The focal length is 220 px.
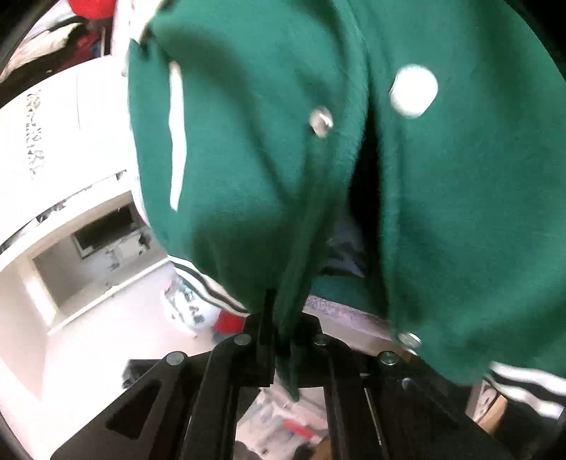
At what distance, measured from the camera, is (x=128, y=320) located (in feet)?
4.704

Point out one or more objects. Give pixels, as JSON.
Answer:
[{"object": "metal snap", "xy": [320, 119]}, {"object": "white button", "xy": [414, 90]}, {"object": "jacket", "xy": [255, 142]}]

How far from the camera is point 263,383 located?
72 millimetres
